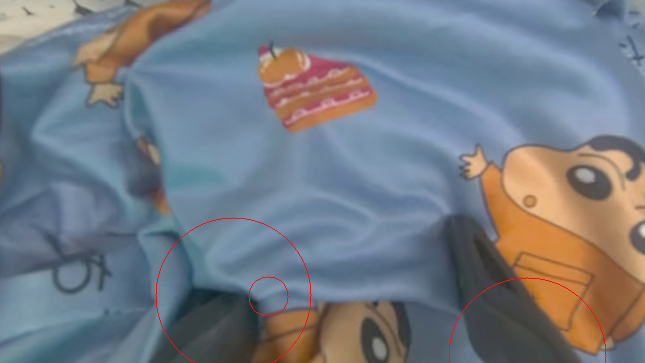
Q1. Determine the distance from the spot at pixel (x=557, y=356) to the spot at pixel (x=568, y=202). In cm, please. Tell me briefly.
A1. Roughly 3.8 cm.

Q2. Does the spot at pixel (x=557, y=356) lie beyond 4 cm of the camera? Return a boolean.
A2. true

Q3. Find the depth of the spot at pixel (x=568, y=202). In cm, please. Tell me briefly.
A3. Somewhere near 9.2 cm.

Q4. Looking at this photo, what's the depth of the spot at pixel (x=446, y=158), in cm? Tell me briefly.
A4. Close to 9.4 cm.

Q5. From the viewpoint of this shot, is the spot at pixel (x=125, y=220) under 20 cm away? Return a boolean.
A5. true

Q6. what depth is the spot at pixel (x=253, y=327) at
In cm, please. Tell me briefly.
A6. Close to 8.6 cm.

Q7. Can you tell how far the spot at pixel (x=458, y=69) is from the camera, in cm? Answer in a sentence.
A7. The depth is 9.6 cm.

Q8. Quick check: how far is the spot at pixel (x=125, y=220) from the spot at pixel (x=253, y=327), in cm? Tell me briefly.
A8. 3.5 cm

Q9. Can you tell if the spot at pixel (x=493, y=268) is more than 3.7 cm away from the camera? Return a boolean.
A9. true

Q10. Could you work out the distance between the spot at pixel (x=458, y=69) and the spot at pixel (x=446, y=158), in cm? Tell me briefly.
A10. 1.9 cm or so.

